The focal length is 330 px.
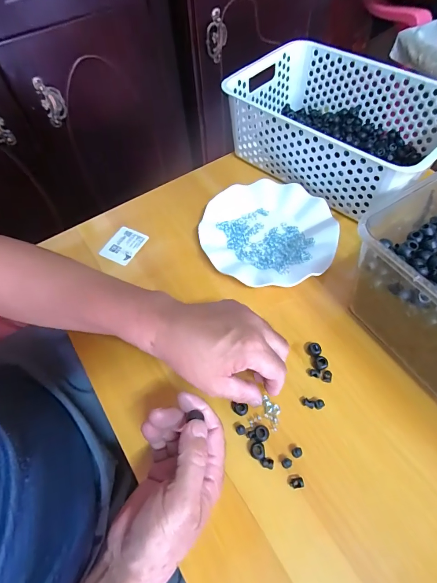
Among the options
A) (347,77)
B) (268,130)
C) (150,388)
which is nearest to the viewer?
(150,388)

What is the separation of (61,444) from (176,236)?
29.7 centimetres

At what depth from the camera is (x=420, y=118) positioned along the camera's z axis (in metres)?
0.50

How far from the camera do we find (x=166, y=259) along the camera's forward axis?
46.5cm

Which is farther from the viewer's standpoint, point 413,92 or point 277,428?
point 413,92

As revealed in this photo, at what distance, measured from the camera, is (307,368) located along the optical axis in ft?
1.20

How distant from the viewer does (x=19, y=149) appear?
2.130ft

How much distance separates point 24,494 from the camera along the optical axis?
0.849 feet

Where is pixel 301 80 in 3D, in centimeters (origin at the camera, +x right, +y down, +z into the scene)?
(14.7, -37.2, 58.3)

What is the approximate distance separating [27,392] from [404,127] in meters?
0.66

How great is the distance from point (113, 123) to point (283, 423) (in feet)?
2.35

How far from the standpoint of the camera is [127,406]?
0.35 metres

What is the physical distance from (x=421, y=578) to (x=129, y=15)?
854 millimetres

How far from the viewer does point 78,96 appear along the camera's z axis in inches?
26.26

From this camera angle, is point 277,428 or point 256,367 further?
point 277,428

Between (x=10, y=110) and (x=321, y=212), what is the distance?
590 millimetres

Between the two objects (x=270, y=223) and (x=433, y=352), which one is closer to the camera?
(x=433, y=352)

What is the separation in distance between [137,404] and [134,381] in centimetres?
2.7

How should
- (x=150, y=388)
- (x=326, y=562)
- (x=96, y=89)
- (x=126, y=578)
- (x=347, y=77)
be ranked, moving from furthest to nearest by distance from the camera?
(x=96, y=89) > (x=347, y=77) > (x=150, y=388) > (x=326, y=562) > (x=126, y=578)

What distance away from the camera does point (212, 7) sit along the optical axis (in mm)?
633

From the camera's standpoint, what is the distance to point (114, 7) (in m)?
0.57

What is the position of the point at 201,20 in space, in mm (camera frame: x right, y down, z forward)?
(-32, -517, 634)

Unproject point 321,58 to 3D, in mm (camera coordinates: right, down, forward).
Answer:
(171, -384, 545)
